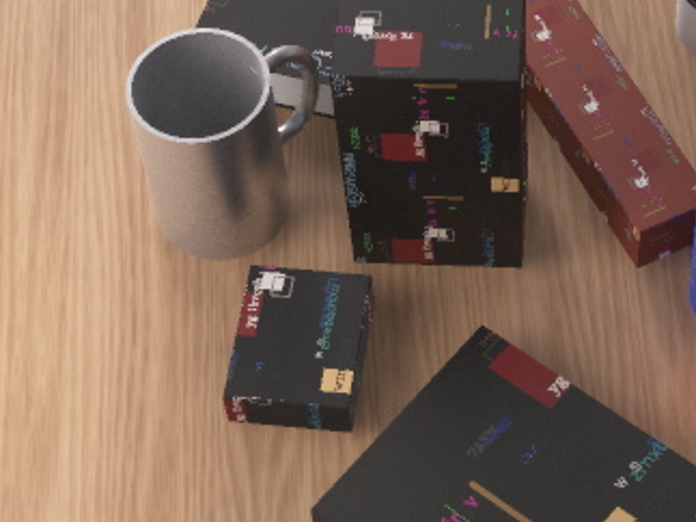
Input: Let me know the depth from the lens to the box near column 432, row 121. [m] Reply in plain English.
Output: Roughly 1.14 m from the viewpoint.
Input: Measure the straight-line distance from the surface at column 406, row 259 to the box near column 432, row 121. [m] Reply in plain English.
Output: Looks like 0.13 m.
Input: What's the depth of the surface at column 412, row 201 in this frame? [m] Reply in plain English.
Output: I'd estimate 1.20 m.
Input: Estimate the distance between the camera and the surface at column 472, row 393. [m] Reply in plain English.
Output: 1.19 m.
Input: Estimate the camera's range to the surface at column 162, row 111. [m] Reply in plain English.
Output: About 1.25 m from the camera.
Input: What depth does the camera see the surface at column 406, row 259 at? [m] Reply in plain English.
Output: The surface at column 406, row 259 sits about 1.25 m away.
